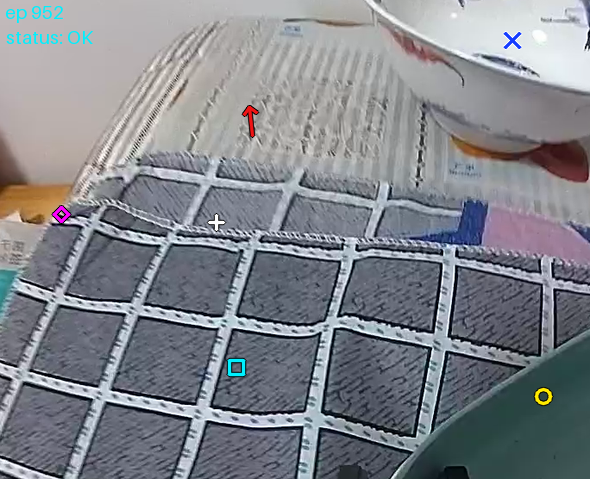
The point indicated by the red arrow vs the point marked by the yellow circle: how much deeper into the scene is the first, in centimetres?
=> 19 cm
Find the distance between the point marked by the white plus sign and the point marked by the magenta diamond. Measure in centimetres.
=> 8 cm
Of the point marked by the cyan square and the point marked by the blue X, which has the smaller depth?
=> The point marked by the cyan square
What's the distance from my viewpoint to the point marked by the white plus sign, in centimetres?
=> 25 cm
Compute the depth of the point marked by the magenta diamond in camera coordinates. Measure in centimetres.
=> 25 cm
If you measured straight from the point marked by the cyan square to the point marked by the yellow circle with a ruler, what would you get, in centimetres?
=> 11 cm
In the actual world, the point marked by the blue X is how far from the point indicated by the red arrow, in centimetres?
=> 18 cm
